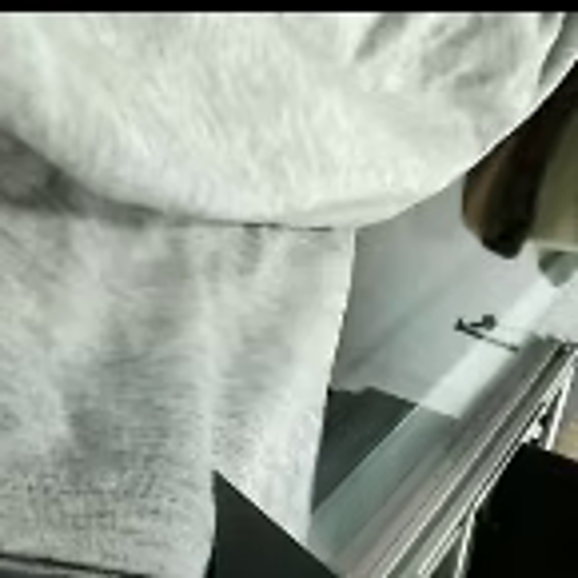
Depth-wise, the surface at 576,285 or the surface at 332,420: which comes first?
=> the surface at 332,420
